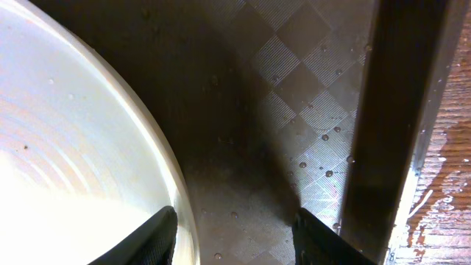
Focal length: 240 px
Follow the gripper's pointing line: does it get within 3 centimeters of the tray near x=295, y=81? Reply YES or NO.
NO

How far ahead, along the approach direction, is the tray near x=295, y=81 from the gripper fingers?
Close to 11 millimeters.

